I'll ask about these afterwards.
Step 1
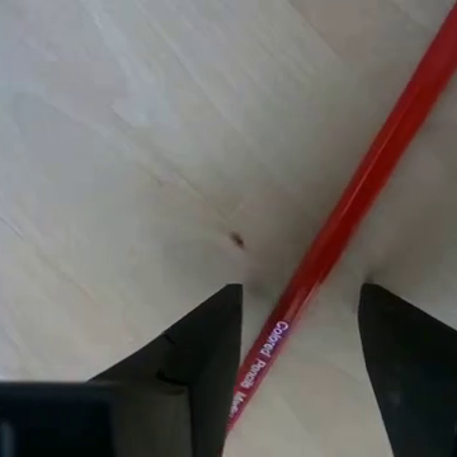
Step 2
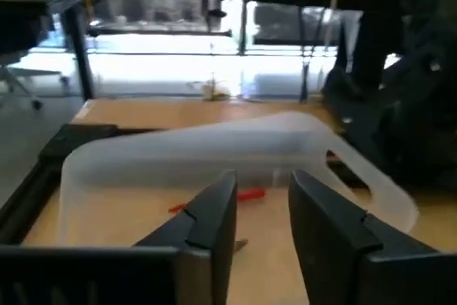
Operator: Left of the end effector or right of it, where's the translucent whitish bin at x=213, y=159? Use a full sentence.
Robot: Horizontally, the translucent whitish bin at x=213, y=159 is offset from the gripper to the left.
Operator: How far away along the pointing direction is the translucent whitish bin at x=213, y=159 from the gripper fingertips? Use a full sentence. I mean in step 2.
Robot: Depth-wise, along the approach, the translucent whitish bin at x=213, y=159 lies in front of the fingers by 15.6 cm.
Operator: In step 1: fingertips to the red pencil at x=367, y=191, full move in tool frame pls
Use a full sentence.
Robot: The TCP reaches the red pencil at x=367, y=191 after a tool-frame translation of 1.3 cm to the right, 3.2 cm up and 0.3 cm back.
